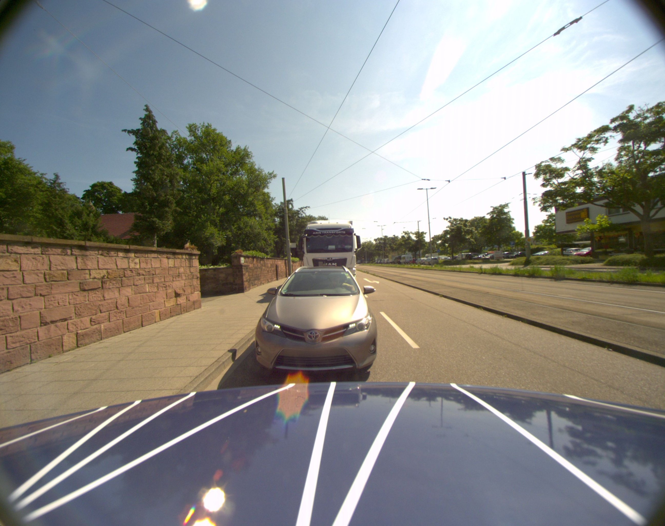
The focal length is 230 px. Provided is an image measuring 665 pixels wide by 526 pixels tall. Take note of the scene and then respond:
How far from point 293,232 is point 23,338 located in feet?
118

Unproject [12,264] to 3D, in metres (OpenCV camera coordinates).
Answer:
(-4.73, -0.01, 3.43)

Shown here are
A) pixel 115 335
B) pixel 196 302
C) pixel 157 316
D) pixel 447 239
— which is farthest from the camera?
pixel 447 239

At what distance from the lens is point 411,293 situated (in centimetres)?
1177

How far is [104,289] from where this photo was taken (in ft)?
15.6

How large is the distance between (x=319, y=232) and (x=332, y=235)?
635mm

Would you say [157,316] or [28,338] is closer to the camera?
[28,338]

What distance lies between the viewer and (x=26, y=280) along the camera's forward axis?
356 cm

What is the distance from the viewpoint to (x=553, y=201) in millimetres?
19419

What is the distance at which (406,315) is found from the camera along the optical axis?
23.2ft

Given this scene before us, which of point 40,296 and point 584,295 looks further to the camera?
point 584,295

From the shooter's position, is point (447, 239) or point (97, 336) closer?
point (97, 336)

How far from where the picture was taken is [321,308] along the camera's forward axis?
355 cm

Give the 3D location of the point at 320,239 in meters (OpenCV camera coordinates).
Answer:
(-0.62, -1.20, 10.78)

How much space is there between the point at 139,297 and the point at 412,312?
7.39 meters

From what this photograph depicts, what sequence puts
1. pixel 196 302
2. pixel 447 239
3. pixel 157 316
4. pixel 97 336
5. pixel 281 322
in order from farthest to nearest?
pixel 447 239
pixel 196 302
pixel 157 316
pixel 97 336
pixel 281 322

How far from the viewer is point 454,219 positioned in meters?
44.8

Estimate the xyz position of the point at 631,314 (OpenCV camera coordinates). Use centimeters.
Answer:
(743, 121, 583)

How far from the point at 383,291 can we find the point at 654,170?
21.3 meters

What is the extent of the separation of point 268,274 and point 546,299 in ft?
51.3

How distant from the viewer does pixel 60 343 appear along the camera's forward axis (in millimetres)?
3957

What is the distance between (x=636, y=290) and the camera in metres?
8.42

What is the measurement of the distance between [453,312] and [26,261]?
927 centimetres
